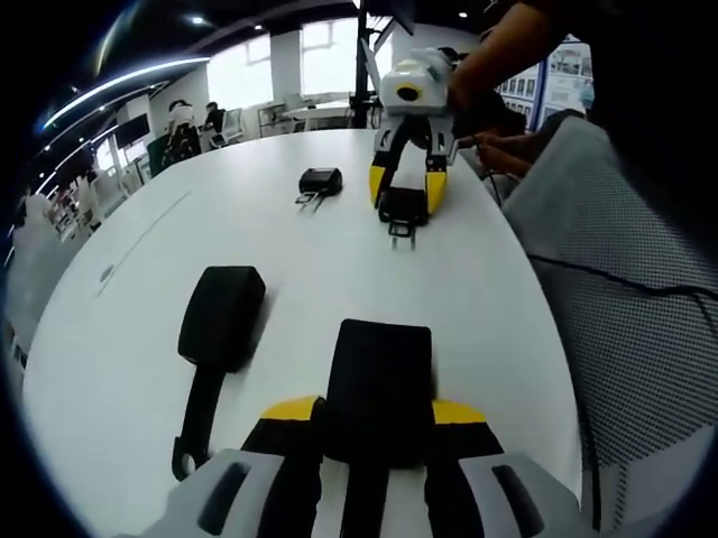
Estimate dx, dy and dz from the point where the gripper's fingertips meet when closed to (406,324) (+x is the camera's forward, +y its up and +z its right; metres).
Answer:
(0.043, 0.034, 0.022)

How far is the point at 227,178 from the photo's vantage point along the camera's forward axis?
1.264ft

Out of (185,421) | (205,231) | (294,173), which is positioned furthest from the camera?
(294,173)

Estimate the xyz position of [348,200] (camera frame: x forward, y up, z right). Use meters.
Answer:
(0.278, 0.109, -0.026)

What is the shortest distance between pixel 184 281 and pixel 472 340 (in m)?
0.263

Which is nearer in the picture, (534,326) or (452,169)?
(534,326)

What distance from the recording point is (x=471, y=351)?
5.61 inches

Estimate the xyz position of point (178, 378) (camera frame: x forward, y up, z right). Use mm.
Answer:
(123, -65, -139)

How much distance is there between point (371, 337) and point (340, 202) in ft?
0.679

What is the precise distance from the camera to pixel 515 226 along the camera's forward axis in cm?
25.3

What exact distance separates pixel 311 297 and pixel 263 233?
4.49 inches

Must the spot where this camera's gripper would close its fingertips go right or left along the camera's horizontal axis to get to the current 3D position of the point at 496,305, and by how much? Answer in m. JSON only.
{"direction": "right", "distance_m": 0.095}

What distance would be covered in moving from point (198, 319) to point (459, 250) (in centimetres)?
22.2

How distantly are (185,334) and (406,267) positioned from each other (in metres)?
0.176

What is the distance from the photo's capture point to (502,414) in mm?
112

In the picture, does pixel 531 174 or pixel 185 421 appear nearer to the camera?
pixel 185 421

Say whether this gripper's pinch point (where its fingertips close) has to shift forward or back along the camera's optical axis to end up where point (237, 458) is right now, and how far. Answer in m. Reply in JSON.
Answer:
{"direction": "back", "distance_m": 0.065}

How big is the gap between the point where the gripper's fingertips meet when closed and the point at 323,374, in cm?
3.6

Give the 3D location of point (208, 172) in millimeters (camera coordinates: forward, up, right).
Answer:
(455, 301, -415)

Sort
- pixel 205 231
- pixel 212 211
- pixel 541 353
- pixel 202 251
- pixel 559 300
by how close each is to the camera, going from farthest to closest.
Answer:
1. pixel 212 211
2. pixel 205 231
3. pixel 202 251
4. pixel 559 300
5. pixel 541 353

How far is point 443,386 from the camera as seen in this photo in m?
0.128

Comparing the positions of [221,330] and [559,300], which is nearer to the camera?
[221,330]

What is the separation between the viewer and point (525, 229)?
0.234m

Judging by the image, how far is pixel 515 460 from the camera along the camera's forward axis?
0.157ft

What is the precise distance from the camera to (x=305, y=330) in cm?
15.5

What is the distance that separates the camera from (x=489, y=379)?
0.420 feet

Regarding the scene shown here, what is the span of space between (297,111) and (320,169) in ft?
6.356
